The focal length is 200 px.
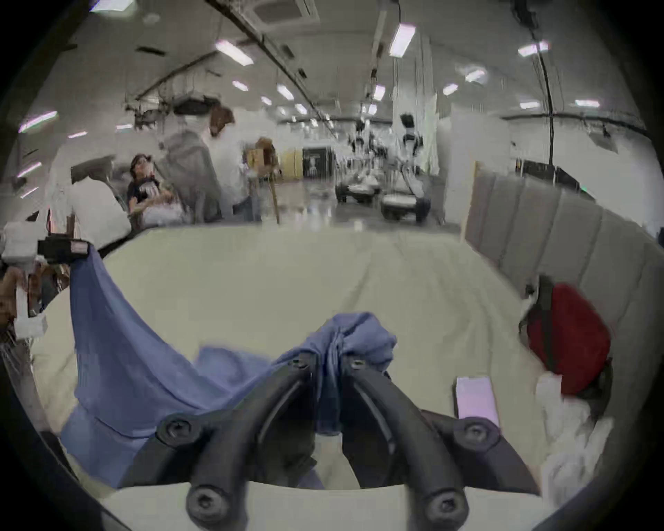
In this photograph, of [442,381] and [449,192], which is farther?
[449,192]

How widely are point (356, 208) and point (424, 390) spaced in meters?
3.171

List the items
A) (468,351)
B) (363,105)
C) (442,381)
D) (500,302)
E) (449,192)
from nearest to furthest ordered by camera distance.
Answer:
(442,381), (468,351), (500,302), (449,192), (363,105)

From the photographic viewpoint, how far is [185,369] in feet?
0.815

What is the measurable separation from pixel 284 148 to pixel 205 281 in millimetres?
7259

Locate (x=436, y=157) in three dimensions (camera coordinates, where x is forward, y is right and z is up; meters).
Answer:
(2.594, 1.696, 1.765)

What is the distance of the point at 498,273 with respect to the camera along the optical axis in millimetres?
532

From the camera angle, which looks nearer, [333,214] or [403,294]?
[403,294]

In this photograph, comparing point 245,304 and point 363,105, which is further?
point 363,105

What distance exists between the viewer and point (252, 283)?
1.625 ft

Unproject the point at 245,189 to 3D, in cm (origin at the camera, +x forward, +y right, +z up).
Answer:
(110.8, -54.8, 48.3)

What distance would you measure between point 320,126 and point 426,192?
5.160 m

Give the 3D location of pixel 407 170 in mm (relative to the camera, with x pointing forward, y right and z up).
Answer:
(2376, 1030, 1311)

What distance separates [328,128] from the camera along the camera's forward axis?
574.3 centimetres

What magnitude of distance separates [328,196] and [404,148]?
7.106 ft

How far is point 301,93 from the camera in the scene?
517.1 cm

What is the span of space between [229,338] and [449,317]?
46.7 cm

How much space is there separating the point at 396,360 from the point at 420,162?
2940 millimetres

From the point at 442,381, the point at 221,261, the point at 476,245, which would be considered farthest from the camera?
the point at 476,245

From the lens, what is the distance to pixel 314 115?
18.340 ft

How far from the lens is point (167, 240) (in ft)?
2.569

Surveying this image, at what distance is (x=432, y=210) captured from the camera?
2.881 metres

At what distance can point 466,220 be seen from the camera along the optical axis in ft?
2.586
